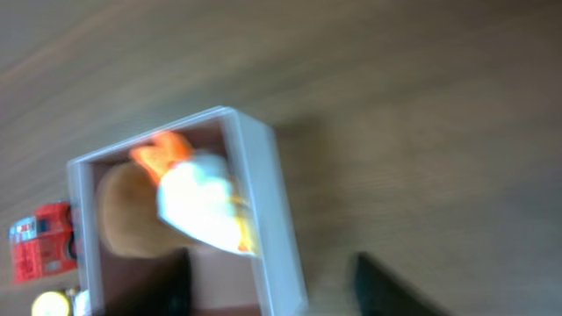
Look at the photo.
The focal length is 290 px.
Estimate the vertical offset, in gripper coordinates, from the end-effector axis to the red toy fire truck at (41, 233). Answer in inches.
down 6.4 inches
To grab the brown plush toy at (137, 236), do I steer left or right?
left
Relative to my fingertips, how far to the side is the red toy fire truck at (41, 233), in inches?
left 11.6 inches
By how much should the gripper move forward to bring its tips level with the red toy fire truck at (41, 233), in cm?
20.5 centimeters
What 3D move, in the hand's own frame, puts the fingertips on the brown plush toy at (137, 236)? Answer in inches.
left 5.5 inches; down 4.5 inches; forward 5.8 inches
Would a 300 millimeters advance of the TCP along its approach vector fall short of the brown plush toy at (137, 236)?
no
